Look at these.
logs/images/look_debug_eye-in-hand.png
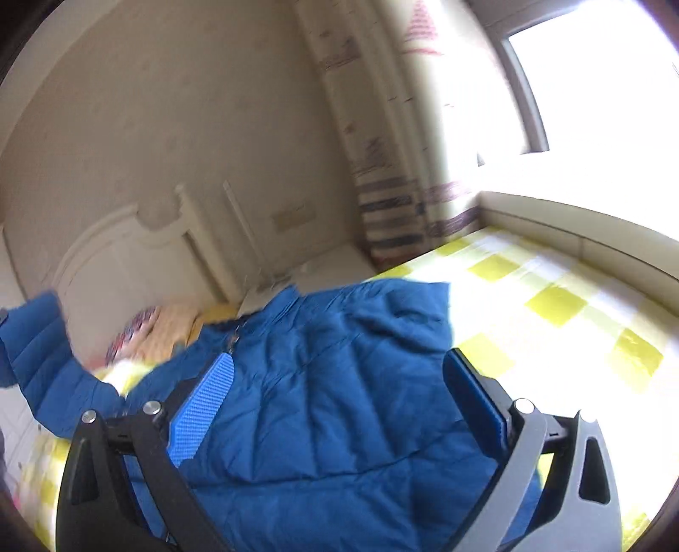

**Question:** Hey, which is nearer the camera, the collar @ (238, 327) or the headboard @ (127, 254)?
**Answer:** The collar, I think.

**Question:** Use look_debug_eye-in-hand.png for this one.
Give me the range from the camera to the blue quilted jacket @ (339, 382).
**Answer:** 20.9 centimetres.

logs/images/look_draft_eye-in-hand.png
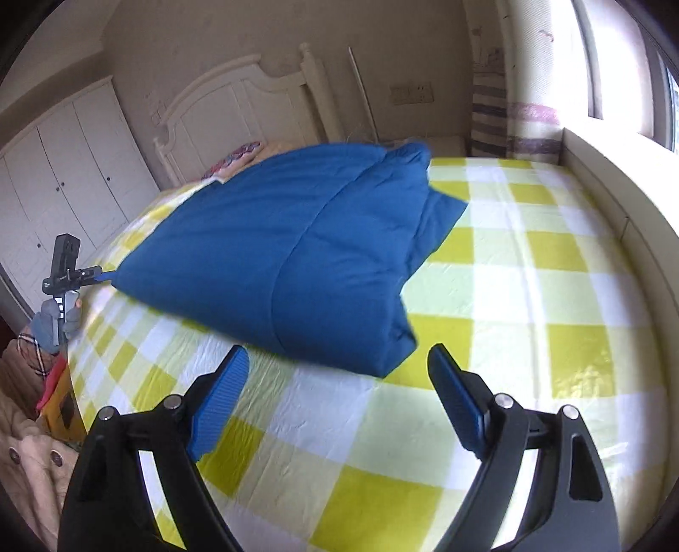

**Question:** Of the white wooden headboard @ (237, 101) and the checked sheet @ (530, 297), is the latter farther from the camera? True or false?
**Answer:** False.

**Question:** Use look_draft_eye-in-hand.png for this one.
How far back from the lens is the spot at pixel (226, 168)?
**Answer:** I'd say 99.6 centimetres.

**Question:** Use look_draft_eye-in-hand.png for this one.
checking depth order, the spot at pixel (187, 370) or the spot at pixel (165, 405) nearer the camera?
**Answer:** That would be the spot at pixel (165, 405).

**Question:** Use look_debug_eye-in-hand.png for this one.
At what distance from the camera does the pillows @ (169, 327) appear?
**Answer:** Close to 88.6 centimetres.

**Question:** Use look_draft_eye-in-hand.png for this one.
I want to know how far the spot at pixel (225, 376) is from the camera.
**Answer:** The spot at pixel (225, 376) sits about 8.9 centimetres away.

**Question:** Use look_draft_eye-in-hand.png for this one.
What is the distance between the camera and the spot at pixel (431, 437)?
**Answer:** Roughly 12.3 centimetres from the viewpoint.

